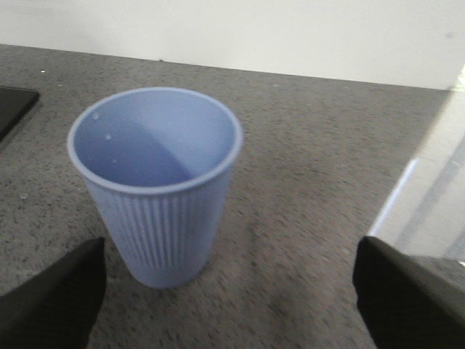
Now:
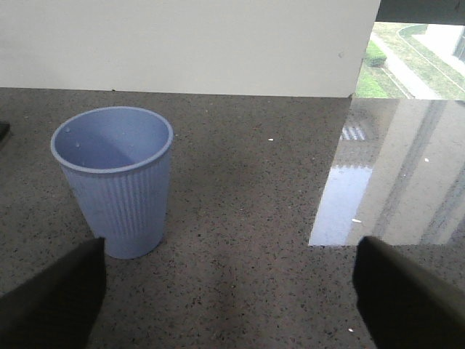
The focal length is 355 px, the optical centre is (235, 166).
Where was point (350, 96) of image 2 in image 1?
[450, 88]
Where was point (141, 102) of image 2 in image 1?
[191, 77]
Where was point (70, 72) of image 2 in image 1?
[113, 35]
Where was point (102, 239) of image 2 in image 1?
on the gripper
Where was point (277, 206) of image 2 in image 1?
[359, 233]
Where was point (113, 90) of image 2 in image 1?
[161, 60]
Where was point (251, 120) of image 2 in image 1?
[323, 110]
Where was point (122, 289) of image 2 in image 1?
[151, 334]
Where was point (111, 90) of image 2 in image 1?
[158, 60]
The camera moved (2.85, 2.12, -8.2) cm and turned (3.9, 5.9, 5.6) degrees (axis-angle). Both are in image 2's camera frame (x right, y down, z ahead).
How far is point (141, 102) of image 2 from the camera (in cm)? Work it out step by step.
Match in image 1: (191, 77)
Lens distortion: small
Corrected for the turn = (191, 77) rotated by (-3.9, -5.9, -5.6) degrees = (147, 107)
Parallax in x = 147 - 141 = 6 px, too small to triangulate
Depth by eye ≈ 49.9 cm
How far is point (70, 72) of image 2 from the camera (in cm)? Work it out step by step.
Match in image 1: (113, 35)
Lens distortion: small
Corrected for the turn = (113, 35) rotated by (-3.9, -5.9, -5.6) degrees = (62, 71)
Parallax in x = 62 - 70 = -8 px, too small to triangulate
Depth by eye ≈ 50.2 cm
